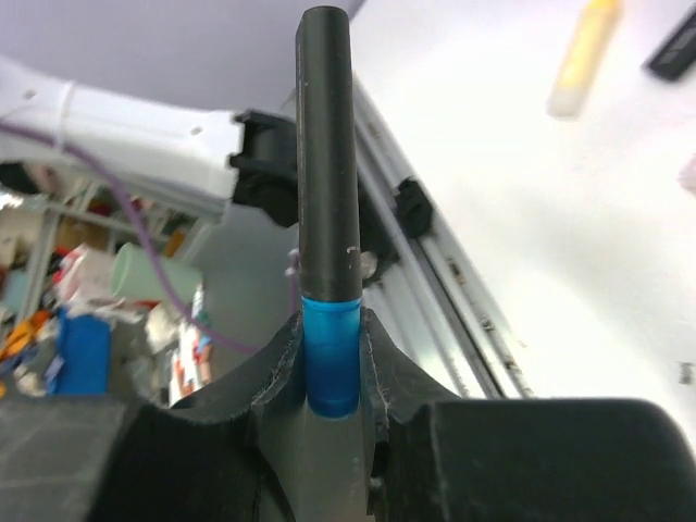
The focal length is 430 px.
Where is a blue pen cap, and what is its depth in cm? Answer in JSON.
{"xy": [332, 323], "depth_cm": 11.5}
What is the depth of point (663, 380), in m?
0.234
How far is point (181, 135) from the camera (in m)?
0.351
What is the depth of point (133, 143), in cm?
34.1
